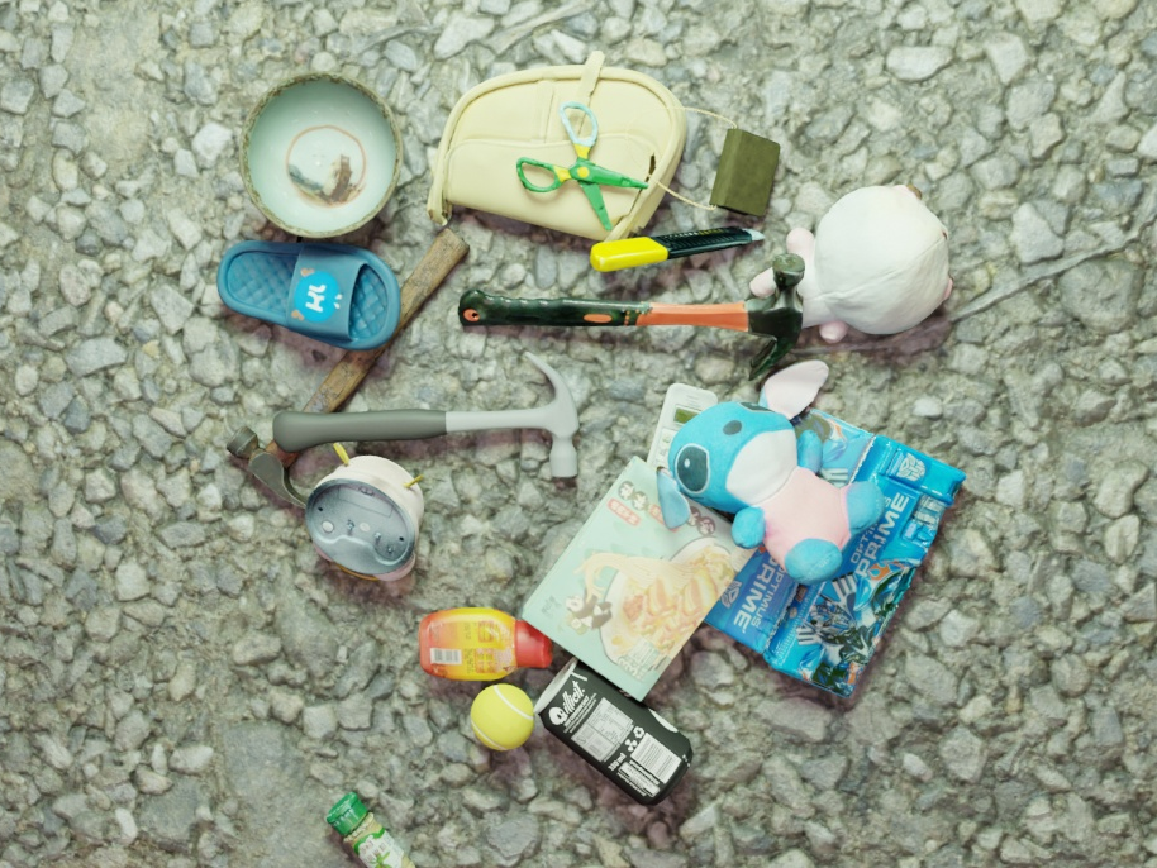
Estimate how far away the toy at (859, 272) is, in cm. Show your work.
Endpoints: (786, 247), (949, 247)
Actual size ~ 15.1 cm
Size in pixels = 949 - 786 = 163 px
Focal length ~ 1160 px
Depth = focal length * actual size / size in pixels = 1160 * 15.1 / 163 = 107.5 cm
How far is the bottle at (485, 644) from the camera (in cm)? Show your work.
Endpoints: (419, 644), (552, 644)
Actual size ~ 13.6 cm
Size in pixels = 552 - 419 = 133 px
Depth = focal length * actual size / size in pixels = 1160 * 13.6 / 133 = 118.6 cm
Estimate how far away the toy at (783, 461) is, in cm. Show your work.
Endpoints: (665, 524), (840, 448)
Actual size ~ 17.5 cm
Size in pixels = sqrt((840 - 665)**2 + (524 - 448)**2) = 191 px
Depth = focal length * actual size / size in pixels = 1160 * 17.5 / 191 = 106.3 cm
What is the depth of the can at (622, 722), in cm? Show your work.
Endpoints: (549, 683), (678, 783)
Actual size ~ 16.1 cm
Size in pixels = sqrt((678 - 549)**2 + (783 - 683)**2) = 163 px
Depth = focal length * actual size / size in pixels = 1160 * 16.1 / 163 = 114.6 cm
